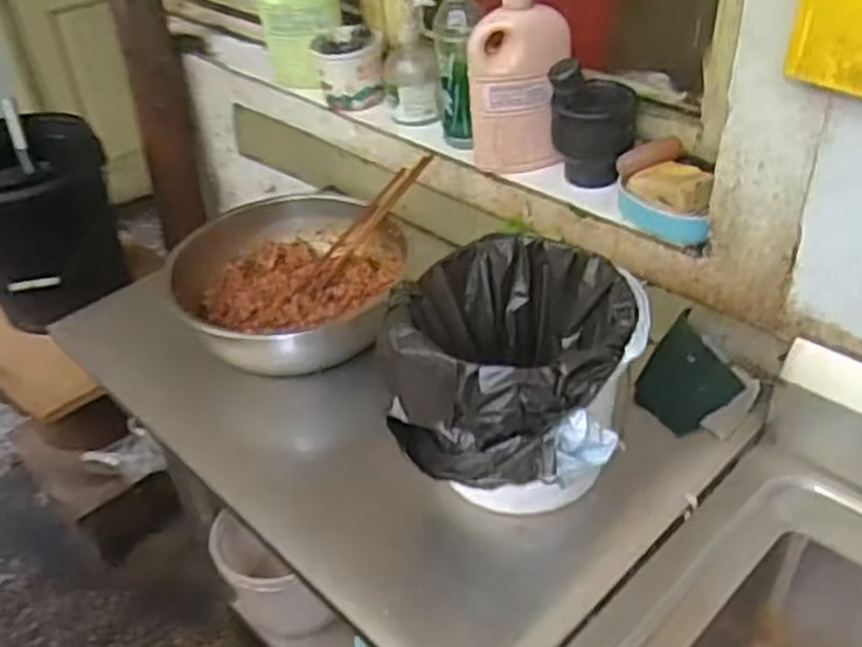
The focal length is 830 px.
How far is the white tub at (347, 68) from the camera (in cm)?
126.5
